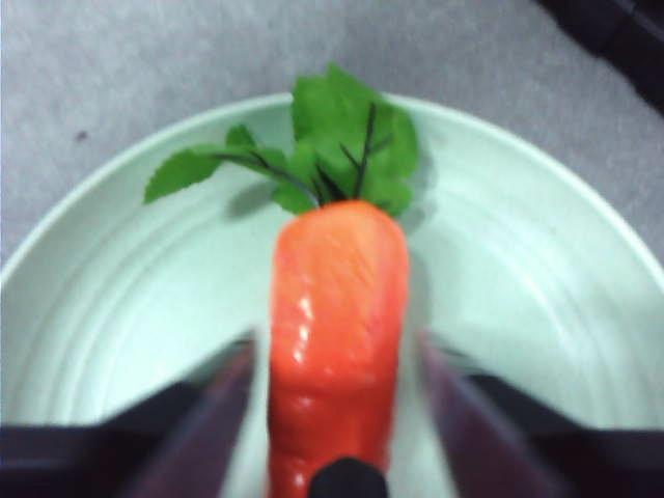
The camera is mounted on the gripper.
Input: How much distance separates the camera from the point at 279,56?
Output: 19.5 centimetres
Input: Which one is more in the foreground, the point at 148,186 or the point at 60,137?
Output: the point at 148,186
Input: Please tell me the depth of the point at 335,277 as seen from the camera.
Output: 11.8 centimetres
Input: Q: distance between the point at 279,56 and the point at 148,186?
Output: 8.7 centimetres
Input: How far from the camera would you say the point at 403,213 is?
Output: 16.7 centimetres
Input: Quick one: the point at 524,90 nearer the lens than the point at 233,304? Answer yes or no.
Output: no
